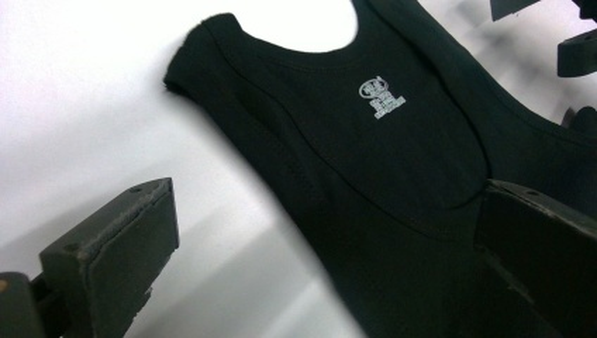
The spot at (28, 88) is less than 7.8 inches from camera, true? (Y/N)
Y
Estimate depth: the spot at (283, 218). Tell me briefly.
I'd say 5.3 inches.
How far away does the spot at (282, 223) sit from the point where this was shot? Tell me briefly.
About 5.2 inches from the camera.
